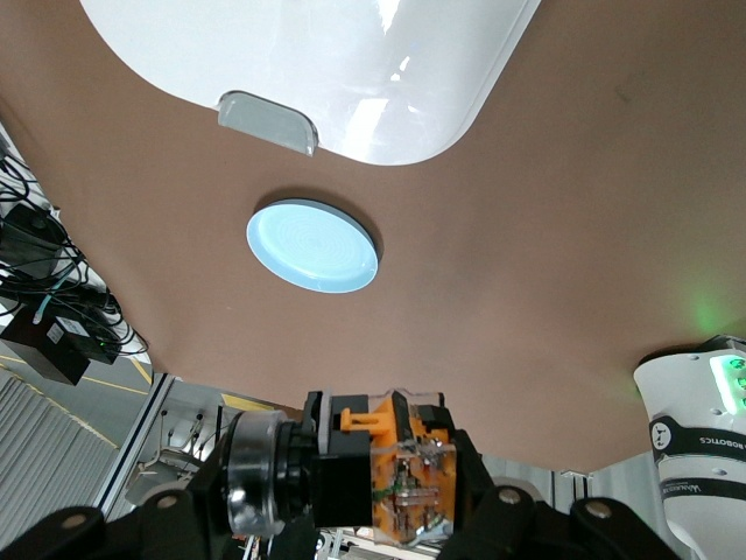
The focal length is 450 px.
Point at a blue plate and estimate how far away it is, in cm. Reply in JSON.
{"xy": [314, 245], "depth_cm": 63.3}
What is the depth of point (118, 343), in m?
1.100
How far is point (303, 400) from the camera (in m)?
1.198
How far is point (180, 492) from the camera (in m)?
0.113
